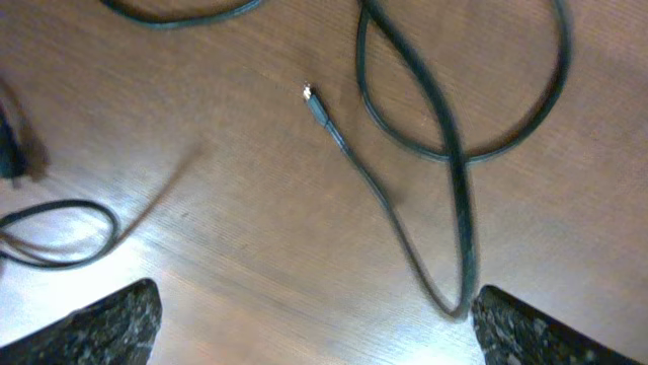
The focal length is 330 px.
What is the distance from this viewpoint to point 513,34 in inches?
8.02

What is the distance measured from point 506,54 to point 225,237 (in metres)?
0.237

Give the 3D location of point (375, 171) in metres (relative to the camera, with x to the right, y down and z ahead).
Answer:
(0.036, -0.008, 0.233)

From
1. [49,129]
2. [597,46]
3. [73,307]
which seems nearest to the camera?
[597,46]

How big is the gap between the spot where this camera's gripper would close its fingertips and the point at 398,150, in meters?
0.153

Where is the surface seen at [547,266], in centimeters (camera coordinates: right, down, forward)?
(15.5, 5.7, 22.6)

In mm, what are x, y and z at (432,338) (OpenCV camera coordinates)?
(83, 118, 249)

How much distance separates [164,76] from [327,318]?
0.224 metres

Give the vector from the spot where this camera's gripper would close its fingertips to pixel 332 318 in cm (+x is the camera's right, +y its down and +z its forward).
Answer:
(0.7, 7.3, 16.5)

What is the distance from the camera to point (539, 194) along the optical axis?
0.716 feet

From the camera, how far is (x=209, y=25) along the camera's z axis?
0.232m

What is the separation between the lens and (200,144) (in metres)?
0.250

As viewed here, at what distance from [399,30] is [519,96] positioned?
3.48 inches

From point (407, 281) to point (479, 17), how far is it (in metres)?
0.185

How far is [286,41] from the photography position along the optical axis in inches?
8.89

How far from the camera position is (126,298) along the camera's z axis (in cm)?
7.8

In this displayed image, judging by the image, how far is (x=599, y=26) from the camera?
0.642 ft

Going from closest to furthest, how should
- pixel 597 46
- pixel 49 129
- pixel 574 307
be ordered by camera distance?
1. pixel 597 46
2. pixel 574 307
3. pixel 49 129

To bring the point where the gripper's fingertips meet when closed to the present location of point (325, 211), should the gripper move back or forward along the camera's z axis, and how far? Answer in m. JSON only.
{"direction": "forward", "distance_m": 0.149}

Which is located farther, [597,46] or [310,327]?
[310,327]

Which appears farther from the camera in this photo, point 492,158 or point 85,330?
point 492,158

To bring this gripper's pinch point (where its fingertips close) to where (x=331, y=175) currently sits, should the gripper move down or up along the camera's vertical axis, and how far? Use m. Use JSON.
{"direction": "up", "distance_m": 0.039}

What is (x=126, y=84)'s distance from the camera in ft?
0.821

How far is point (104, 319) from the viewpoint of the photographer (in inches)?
2.75

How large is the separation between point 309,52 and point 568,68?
0.541ft

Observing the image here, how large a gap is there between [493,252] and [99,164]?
0.312 meters

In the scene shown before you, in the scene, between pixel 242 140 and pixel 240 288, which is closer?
pixel 242 140
